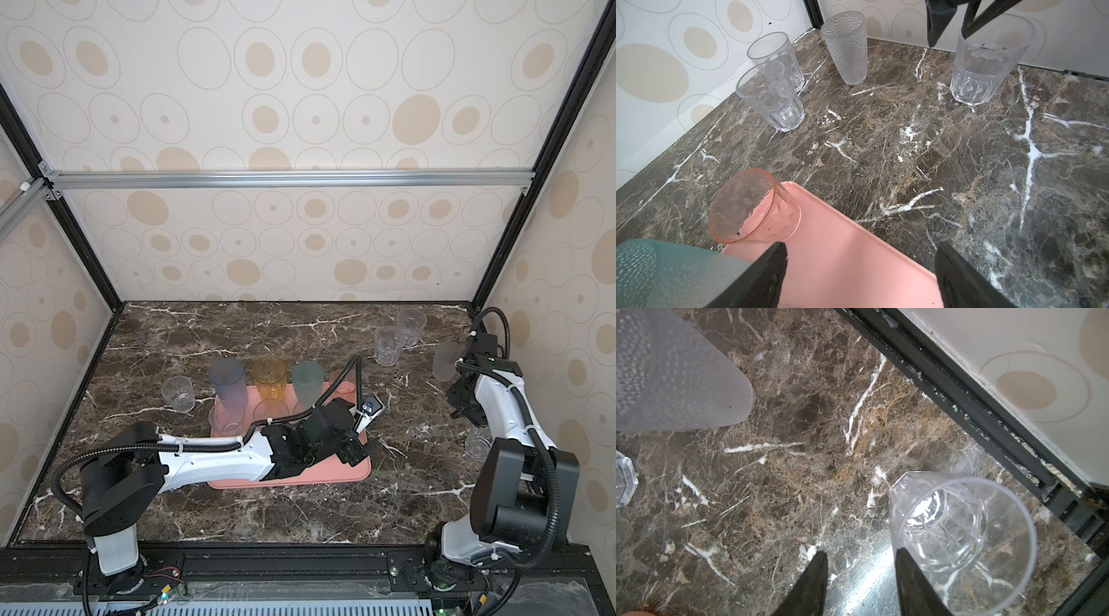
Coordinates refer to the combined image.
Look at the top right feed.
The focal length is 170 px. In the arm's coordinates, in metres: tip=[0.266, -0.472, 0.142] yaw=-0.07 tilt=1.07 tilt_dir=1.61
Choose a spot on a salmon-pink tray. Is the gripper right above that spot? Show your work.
Salmon-pink tray: pixel (842, 253)
Going straight down, the gripper lands at: (879, 267)
Gap right in the picture ≈ -0.044 m
Gap up in the picture ≈ 0.014 m
Picture right, in the arm's axes = (cos(yaw), sin(yaw)) = (cos(-0.07), sin(-0.07)) = (0.998, -0.070)
Picture up, in the arm's axes = (-sin(yaw), cos(yaw)) = (0.070, 0.998)
Move = gap right × picture right + gap up × picture up = -0.044 × (0.998, -0.070) + 0.014 × (0.070, 0.998) = (-0.043, 0.017) m
Goal = tip + move = (0.266, -0.472) + (-0.043, 0.017) = (0.223, -0.455) m
Distance to move = √((-0.043)² + 0.017²) = 0.046 m
Lined up (within 0.02 m)? 0.046 ≥ 0.02, so no
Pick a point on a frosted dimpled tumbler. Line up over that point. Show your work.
Frosted dimpled tumbler: pixel (846, 48)
Going straight down, the gripper lands at: (879, 267)
Gap right in the picture ≈ -0.029 m
Gap up in the picture ≈ 0.300 m
Picture right, in the arm's axes = (cos(yaw), sin(yaw)) = (cos(-0.07), sin(-0.07)) = (0.998, -0.070)
Picture up, in the arm's axes = (-sin(yaw), cos(yaw)) = (0.070, 0.998)
Move = gap right × picture right + gap up × picture up = -0.029 × (0.998, -0.070) + 0.300 × (0.070, 0.998) = (-0.008, 0.301) m
Goal = tip + move = (0.266, -0.472) + (-0.008, 0.301) = (0.258, -0.171) m
Distance to move = √((-0.008)² + 0.301²) = 0.301 m
Lined up to begin with (within 0.02 m)? 0.301 ≥ 0.02, so no
